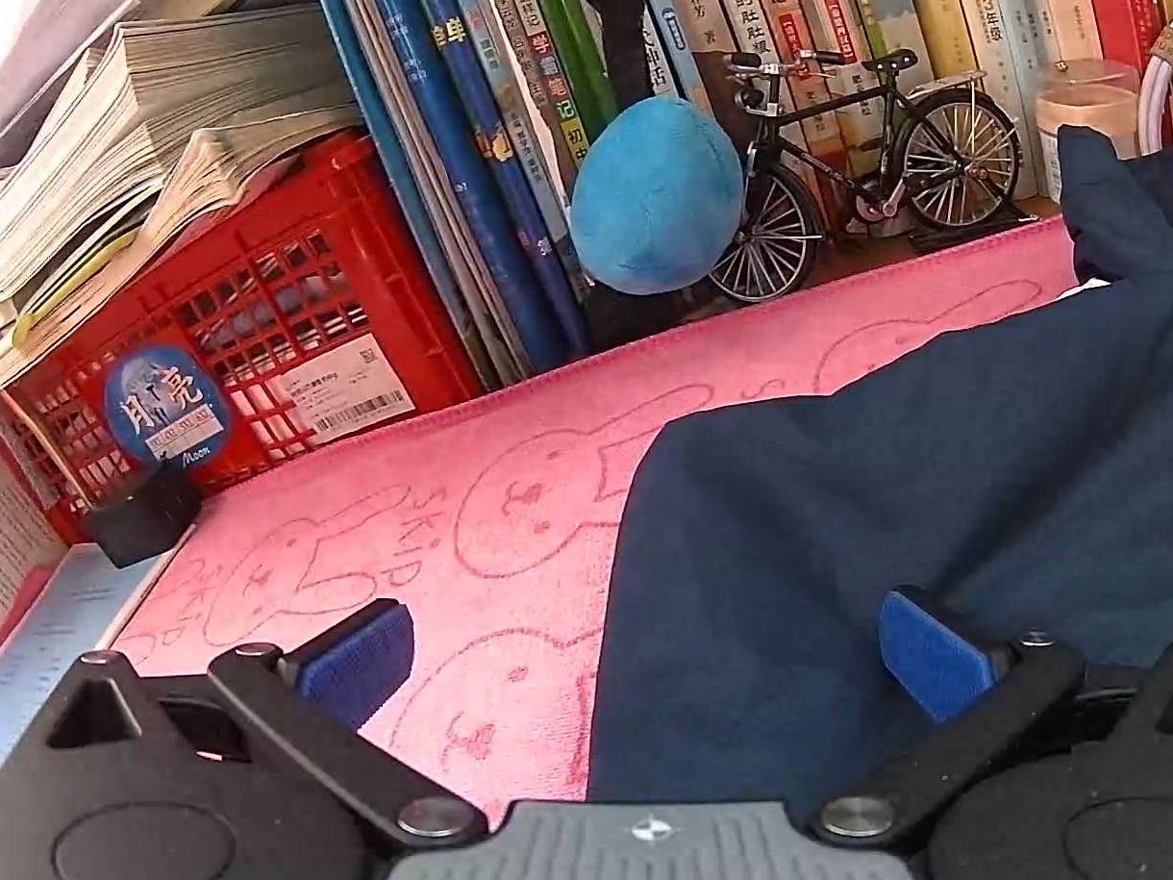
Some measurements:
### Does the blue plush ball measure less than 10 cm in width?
yes

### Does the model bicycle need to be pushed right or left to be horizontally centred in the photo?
left

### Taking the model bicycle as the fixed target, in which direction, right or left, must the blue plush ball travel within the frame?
right

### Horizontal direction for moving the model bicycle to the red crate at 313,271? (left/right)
left

